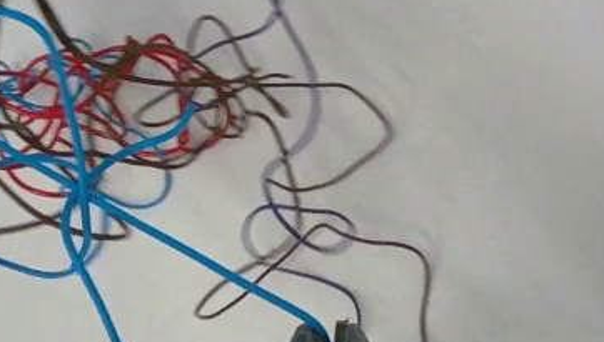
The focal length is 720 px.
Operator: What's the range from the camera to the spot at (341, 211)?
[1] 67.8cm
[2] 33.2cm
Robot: [2]
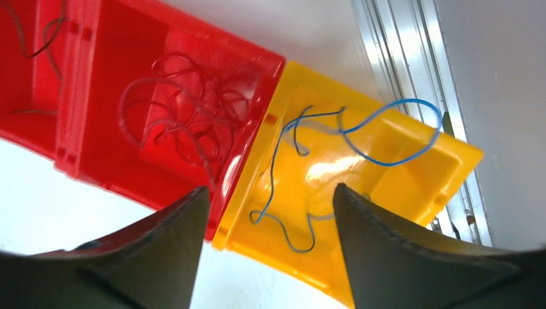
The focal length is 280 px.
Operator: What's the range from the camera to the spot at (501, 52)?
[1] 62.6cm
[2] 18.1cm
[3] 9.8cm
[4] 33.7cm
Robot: [2]
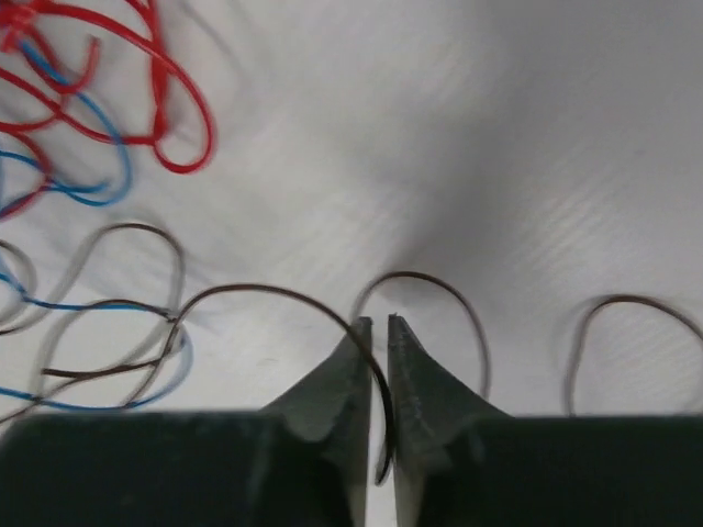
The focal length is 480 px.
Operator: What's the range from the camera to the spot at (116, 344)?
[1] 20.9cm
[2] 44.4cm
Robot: [1]
